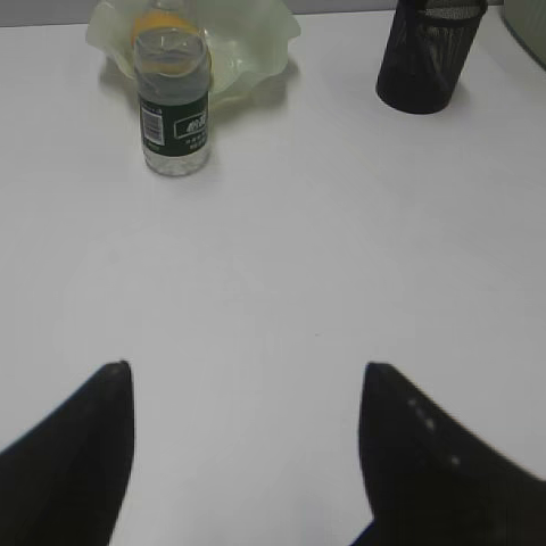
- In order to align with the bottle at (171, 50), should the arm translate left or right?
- Left.
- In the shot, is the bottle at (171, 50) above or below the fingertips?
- Above.
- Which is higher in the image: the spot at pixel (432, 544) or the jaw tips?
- The jaw tips.
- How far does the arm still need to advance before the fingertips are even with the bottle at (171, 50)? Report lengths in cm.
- Approximately 35.1 cm.
